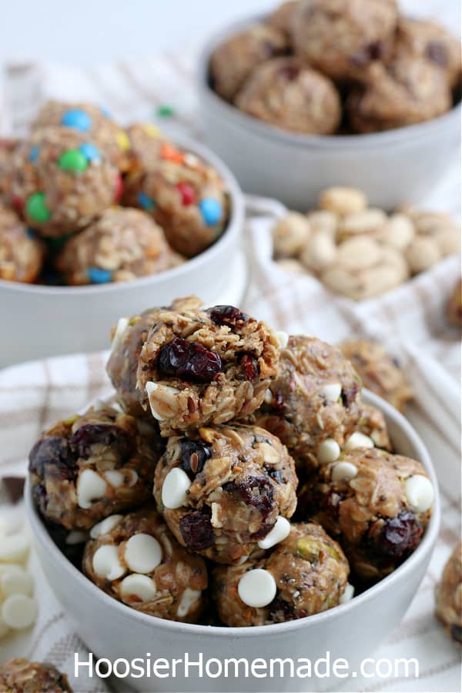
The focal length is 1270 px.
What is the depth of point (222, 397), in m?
0.329
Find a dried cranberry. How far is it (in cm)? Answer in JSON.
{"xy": [189, 361], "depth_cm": 32.7}
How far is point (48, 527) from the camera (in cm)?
36.8
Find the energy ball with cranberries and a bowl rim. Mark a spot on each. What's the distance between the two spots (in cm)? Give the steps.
Energy ball with cranberries: at (205, 367), depth ≈ 32.7 cm
Bowl rim: at (264, 628), depth ≈ 33.7 cm
Difference in the image plane ≈ 7.1 cm
Depth difference = 33.7 - 32.7 = 1.0 cm
Straight-line distance = √(difference in the image plane² + depth difference²) = √(7.1² + 1.0²) = 7.2 cm
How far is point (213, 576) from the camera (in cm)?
35.5
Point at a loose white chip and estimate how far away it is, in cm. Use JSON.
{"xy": [175, 489], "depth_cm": 33.2}
